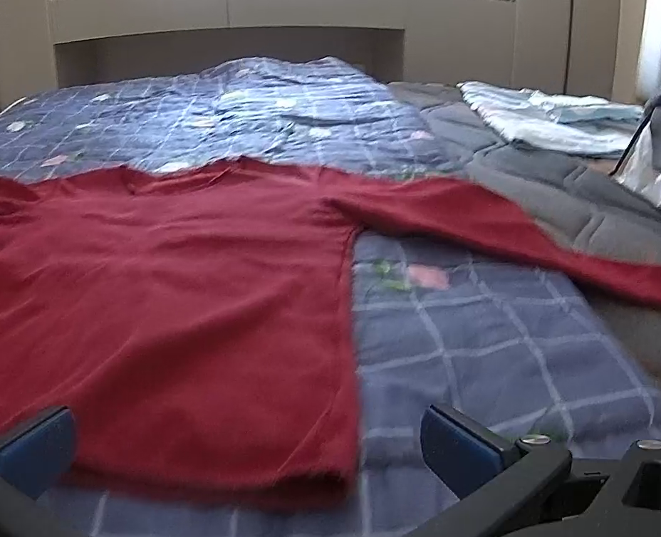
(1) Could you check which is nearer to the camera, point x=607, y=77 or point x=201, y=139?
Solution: point x=201, y=139
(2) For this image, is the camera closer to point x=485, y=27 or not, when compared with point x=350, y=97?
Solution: no
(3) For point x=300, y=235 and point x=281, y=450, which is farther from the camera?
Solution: point x=300, y=235
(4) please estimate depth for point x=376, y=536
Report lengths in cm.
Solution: 23.2 cm
